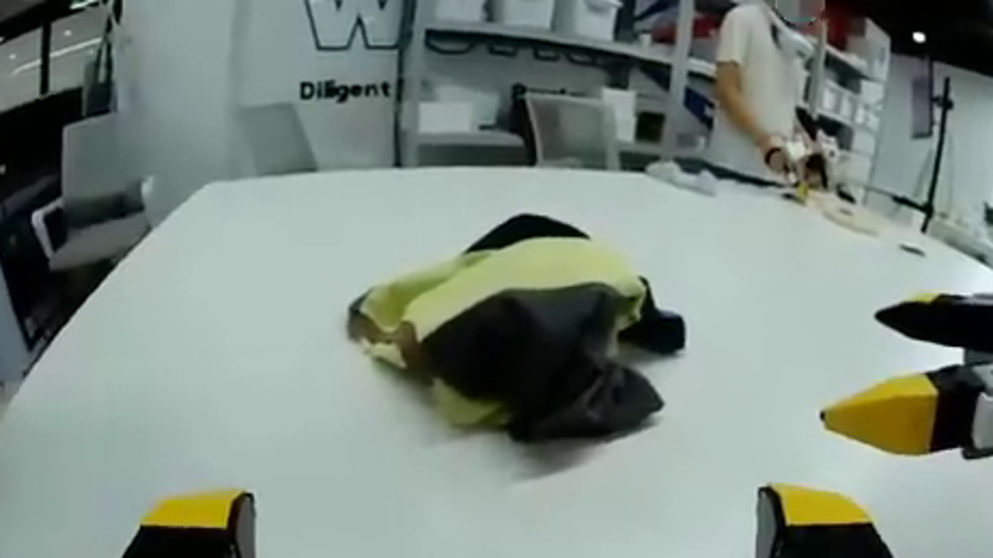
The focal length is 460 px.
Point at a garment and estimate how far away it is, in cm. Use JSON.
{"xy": [509, 326], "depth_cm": 27.1}
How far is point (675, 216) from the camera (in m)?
0.856
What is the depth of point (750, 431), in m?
0.299
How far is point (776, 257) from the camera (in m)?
0.691
